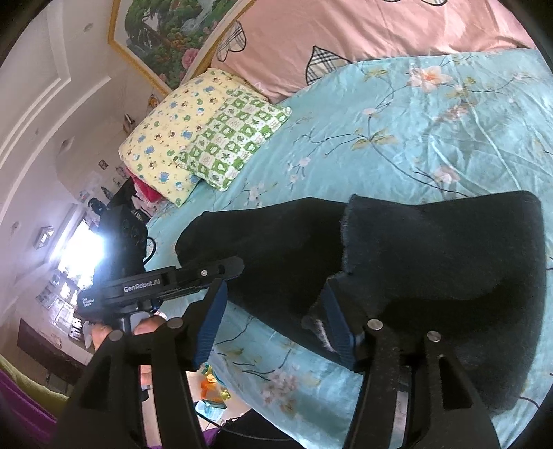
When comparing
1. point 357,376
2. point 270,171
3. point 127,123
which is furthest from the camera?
point 127,123

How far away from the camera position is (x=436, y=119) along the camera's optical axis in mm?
220

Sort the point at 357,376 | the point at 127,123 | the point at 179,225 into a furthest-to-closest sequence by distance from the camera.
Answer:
the point at 127,123, the point at 179,225, the point at 357,376

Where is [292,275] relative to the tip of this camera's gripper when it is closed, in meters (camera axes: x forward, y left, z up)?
(0.083, -0.019, -0.012)

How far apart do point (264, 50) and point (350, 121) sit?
1.369 ft

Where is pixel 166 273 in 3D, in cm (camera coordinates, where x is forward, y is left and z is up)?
(15.3, 8.5, -3.7)

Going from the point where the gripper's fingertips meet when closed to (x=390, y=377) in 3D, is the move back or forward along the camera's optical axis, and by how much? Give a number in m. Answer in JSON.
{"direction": "back", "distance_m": 0.083}

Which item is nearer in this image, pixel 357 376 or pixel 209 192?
pixel 357 376

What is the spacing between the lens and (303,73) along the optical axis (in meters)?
0.532

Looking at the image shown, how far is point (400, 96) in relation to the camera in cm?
30.5

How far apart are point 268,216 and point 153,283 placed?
179 mm

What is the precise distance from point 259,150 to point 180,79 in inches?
43.15

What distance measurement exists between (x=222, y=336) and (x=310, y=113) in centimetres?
55.2

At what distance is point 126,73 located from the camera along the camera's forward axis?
1.203 meters

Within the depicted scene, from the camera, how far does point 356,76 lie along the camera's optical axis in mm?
415

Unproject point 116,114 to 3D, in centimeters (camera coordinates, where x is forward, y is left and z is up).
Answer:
(202.4, 216.7, 155.7)

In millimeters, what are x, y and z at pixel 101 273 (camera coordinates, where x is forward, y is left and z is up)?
(146, 159, -42)

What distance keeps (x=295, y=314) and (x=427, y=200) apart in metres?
0.175

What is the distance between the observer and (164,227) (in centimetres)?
62.6

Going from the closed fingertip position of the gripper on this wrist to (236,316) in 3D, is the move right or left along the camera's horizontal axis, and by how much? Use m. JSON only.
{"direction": "left", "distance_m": 0.047}

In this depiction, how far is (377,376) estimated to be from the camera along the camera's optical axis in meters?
0.048

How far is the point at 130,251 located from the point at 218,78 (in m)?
0.753

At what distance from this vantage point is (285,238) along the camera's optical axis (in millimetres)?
245

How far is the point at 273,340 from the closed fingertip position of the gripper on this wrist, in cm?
10.6

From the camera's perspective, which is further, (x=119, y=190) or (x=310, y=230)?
(x=119, y=190)

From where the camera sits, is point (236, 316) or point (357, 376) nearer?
point (357, 376)

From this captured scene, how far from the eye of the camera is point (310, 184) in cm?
33.0
